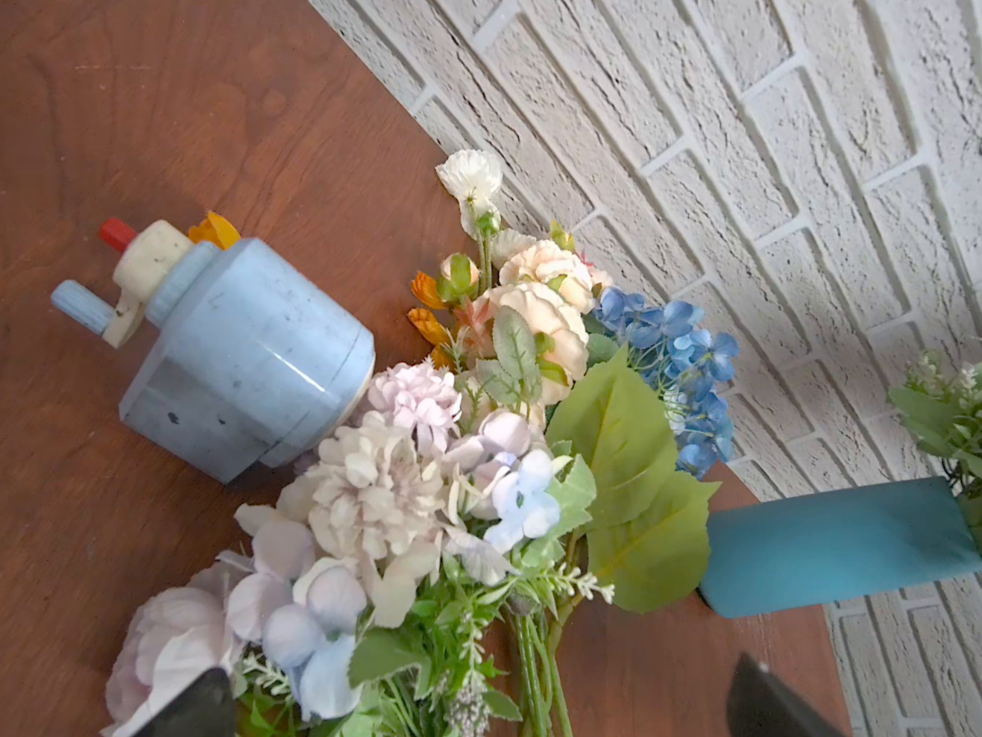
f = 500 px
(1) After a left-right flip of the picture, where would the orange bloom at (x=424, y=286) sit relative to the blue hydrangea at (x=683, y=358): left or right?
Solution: right
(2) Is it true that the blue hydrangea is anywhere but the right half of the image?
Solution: no
